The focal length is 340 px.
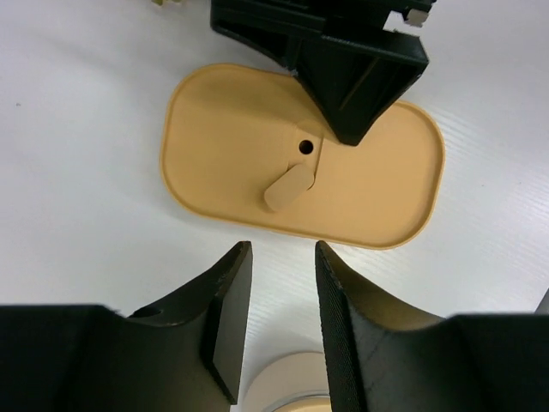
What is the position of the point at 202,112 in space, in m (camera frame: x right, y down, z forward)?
(-0.050, -0.061, 0.218)

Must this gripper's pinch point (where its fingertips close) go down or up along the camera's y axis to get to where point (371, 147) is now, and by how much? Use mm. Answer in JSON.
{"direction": "up", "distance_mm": 59}

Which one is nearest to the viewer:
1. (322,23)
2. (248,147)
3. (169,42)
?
(322,23)

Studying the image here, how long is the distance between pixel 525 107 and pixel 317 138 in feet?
0.624

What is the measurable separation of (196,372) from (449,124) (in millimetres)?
281

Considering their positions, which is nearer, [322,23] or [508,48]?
[322,23]

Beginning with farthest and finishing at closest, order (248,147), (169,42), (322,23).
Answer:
(169,42) > (248,147) > (322,23)

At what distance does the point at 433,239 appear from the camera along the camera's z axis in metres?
0.283

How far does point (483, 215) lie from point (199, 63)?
10.48 inches

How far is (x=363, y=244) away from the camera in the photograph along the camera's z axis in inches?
9.16

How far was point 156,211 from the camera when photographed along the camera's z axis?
0.890ft

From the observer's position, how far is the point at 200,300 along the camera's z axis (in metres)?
0.083

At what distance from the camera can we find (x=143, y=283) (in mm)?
276

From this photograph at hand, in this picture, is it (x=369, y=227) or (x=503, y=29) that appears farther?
(x=503, y=29)

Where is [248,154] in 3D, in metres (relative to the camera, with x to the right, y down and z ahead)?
(-0.020, -0.035, 0.223)

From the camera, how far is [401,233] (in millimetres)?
234

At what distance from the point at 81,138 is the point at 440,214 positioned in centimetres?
30.0

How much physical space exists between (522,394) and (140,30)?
0.995 feet

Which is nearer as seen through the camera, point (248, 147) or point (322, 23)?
point (322, 23)

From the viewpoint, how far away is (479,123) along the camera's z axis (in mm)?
276

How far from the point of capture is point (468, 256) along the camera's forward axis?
28.6 cm

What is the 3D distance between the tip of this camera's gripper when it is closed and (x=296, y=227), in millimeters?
81

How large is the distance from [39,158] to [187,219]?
12.6cm

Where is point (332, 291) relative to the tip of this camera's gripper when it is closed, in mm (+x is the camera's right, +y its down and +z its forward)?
(14, 4, -58)

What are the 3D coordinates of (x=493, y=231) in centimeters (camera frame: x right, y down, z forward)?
(18.5, 2.1, 28.5)

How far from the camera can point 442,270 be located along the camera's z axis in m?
0.287

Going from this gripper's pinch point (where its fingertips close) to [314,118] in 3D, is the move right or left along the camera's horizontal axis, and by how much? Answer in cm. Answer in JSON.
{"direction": "right", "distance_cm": 2.3}
